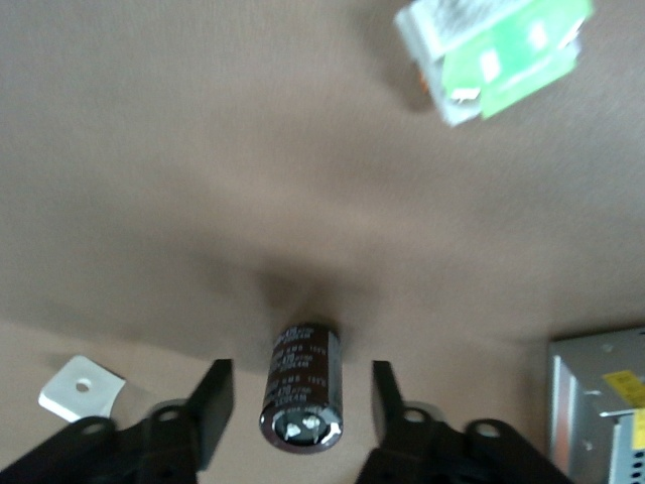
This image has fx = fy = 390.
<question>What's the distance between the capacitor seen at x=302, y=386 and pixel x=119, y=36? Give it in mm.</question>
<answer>about 128 mm</answer>
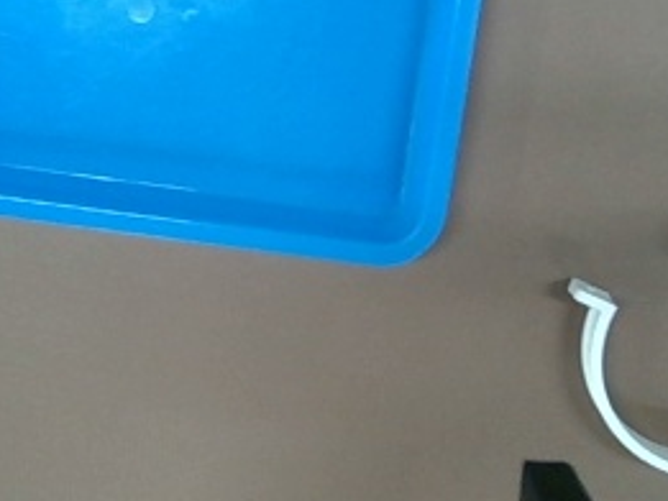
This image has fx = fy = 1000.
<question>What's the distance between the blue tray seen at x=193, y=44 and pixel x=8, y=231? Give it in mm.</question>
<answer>about 166 mm</answer>
